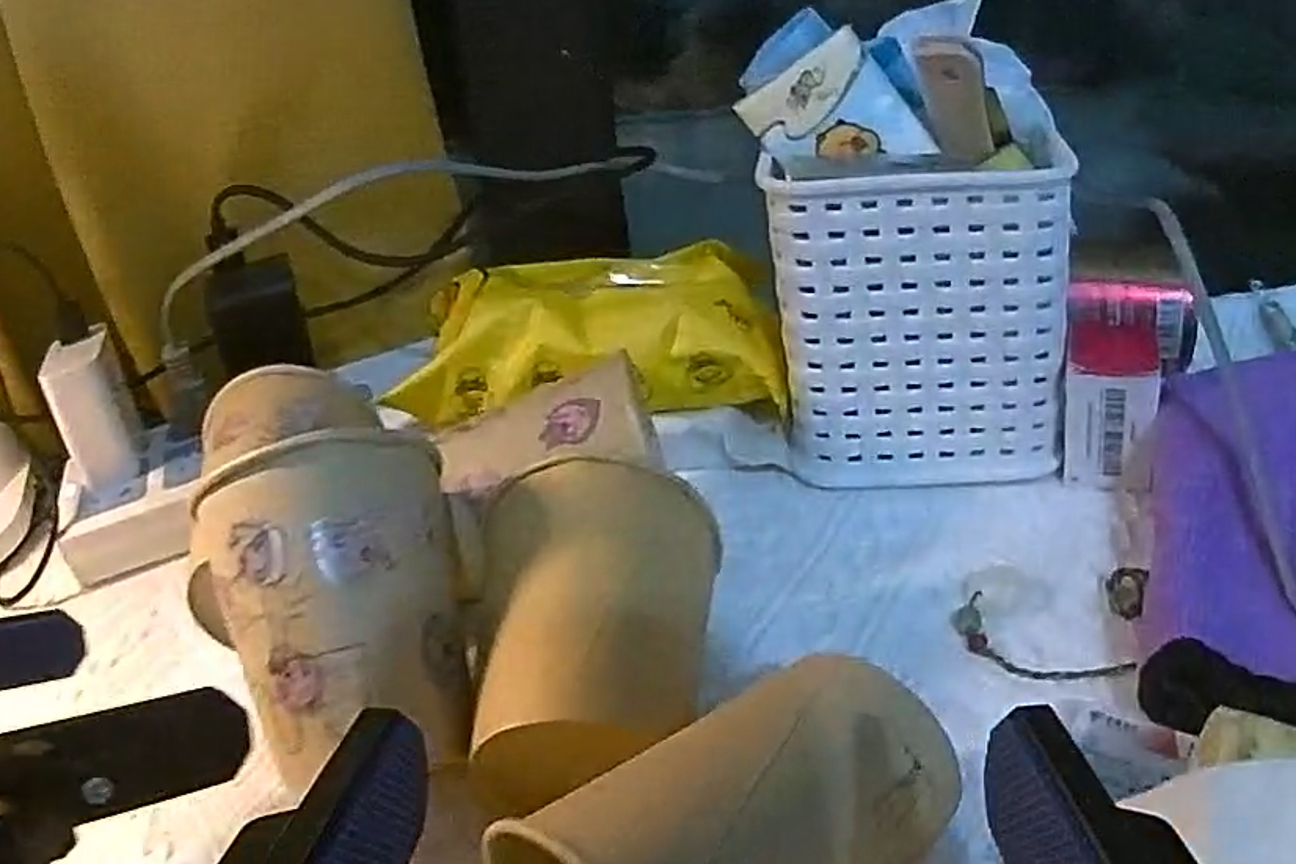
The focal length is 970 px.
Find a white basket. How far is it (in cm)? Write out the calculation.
Position in the image: (924, 287)
Edges: (782, 322), (1066, 309)
Span in pixels = sqrt((1066 - 782)^2 + (322 - 309)^2) = 284 px
Actual span ≈ 9.5 cm
Distance = focal length * actual span / span in pixels = 970 * 9.5 / 284 = 32.4 cm
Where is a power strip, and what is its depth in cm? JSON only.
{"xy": [123, 529], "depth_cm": 33.7}
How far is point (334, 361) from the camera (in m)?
0.41
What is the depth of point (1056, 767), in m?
0.10
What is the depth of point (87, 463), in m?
0.34
